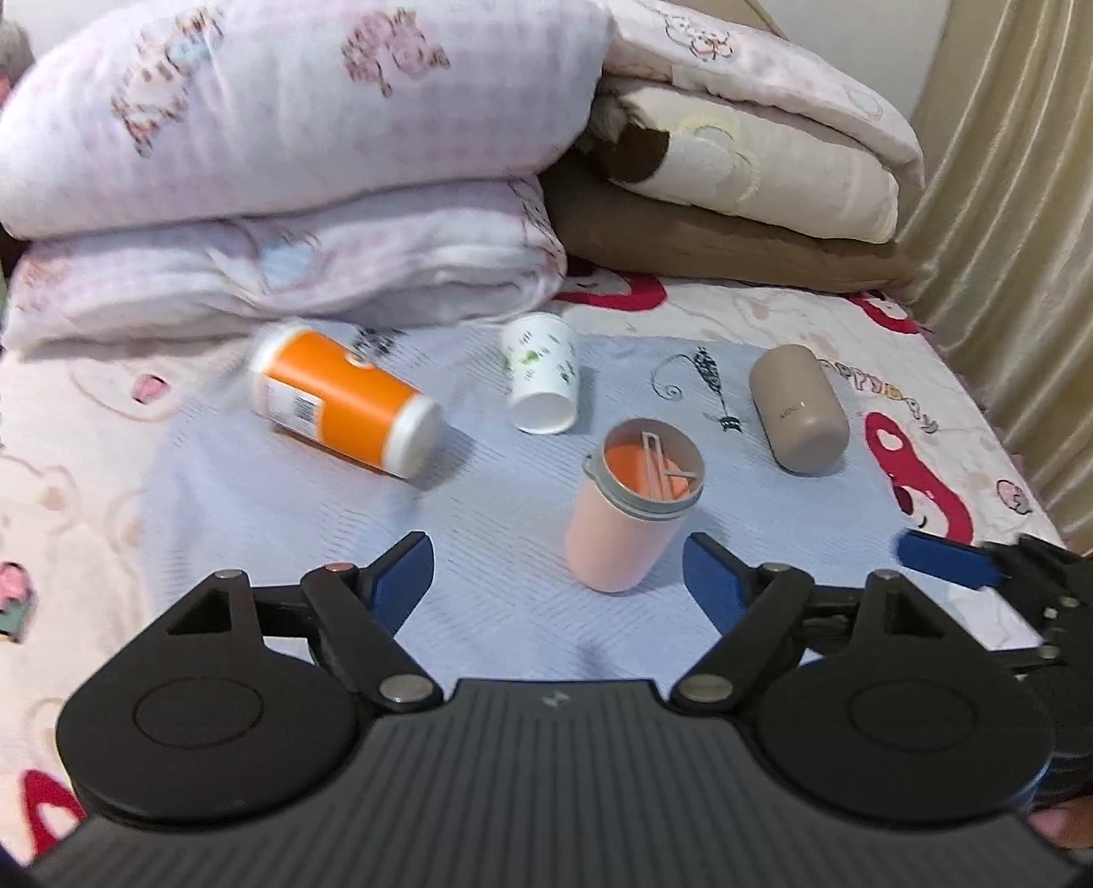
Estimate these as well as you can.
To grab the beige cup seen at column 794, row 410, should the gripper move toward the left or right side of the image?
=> right
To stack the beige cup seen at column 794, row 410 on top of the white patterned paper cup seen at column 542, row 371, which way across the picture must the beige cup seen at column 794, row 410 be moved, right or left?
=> left
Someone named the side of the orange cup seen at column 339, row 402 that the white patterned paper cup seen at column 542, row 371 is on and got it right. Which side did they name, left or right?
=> right
